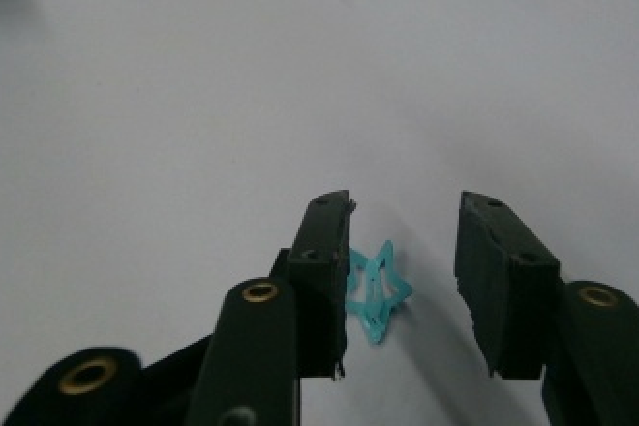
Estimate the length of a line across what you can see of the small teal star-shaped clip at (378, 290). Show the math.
Actual span ≈ 2.9 cm
Opposite edges: (375, 343), (382, 247)
Apparent span = √((382 - 375)² + (343 - 247)²) = 96 px
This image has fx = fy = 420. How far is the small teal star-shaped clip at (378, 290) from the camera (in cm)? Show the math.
Distance from the camera = focal length × actual span / apparent span = 420 × 2.9 / 96 = 12.7 cm
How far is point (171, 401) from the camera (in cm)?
6.1
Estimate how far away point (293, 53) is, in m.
0.190
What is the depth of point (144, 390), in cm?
5.8
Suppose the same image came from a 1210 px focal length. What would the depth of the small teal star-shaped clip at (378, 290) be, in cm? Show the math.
Distance from the camera = focal length × actual span / apparent span = 1210 × 2.9 / 96 = 36.6 cm
